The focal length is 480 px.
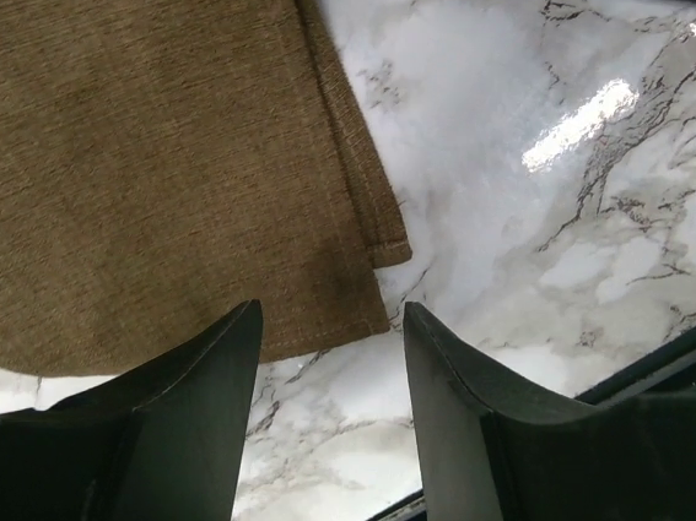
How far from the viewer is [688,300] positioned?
0.17 m

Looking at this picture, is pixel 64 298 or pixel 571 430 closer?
pixel 571 430

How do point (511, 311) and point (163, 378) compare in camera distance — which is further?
point (511, 311)

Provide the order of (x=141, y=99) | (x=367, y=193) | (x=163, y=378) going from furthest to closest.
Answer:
(x=367, y=193) → (x=141, y=99) → (x=163, y=378)

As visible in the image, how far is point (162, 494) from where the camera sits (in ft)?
0.24

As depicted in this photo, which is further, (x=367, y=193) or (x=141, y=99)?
(x=367, y=193)

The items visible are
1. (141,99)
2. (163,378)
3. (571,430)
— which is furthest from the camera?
(141,99)

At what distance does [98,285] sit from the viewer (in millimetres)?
168

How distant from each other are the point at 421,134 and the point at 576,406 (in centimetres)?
11.3

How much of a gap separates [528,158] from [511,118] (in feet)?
0.05

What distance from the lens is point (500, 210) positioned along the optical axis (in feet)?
0.56

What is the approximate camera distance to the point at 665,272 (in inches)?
6.80

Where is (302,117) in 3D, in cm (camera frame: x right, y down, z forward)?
(-1.5, -4.9, 16.4)

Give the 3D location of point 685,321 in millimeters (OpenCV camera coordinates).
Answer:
(127, 23, 178)

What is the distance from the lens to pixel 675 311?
0.581ft

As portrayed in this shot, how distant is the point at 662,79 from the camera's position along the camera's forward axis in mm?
154

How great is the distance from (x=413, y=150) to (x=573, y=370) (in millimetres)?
107

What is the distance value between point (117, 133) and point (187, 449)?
11.2 cm

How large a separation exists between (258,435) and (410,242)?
0.11m

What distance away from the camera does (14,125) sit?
139 millimetres

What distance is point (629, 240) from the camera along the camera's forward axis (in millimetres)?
171

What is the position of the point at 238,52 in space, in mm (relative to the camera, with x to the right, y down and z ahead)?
(-35, -67, 152)

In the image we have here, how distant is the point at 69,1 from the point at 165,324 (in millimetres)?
109
